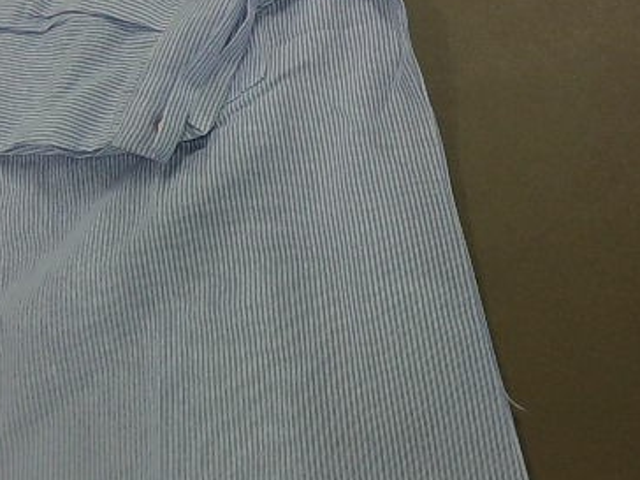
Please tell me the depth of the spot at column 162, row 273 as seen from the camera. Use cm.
39.3
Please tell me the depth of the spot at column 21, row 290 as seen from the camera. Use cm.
41.1
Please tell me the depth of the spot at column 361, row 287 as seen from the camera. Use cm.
37.1
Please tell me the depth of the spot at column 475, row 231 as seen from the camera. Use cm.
37.1
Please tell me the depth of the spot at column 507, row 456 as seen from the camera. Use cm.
33.8
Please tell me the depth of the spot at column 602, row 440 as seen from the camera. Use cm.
33.3
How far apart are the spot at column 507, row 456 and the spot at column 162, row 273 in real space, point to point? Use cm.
17.7
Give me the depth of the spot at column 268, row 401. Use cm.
36.8
